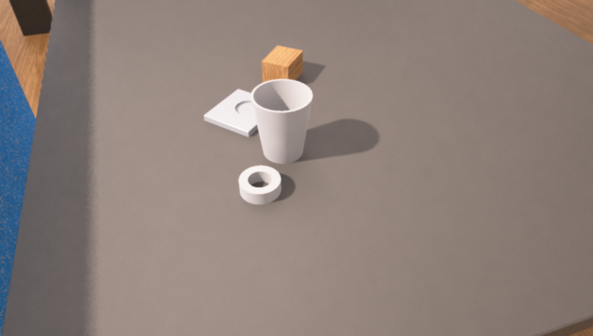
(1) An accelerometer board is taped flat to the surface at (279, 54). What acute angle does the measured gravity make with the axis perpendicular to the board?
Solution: About 0 deg
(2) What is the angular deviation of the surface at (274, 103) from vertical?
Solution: About 8 deg
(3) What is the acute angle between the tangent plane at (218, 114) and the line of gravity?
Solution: About 90 deg
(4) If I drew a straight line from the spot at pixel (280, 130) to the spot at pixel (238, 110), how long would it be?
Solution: About 16.6 cm
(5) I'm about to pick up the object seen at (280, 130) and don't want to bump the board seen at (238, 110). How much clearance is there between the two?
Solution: About 3.3 cm
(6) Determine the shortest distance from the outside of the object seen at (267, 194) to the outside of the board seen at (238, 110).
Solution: About 9.2 cm
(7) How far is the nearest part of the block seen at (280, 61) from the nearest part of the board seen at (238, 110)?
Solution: About 5.1 cm
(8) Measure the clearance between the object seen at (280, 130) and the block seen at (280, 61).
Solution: About 13.8 cm
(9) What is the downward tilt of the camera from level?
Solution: About 41 deg
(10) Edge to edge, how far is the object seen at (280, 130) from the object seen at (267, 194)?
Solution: About 2.8 cm
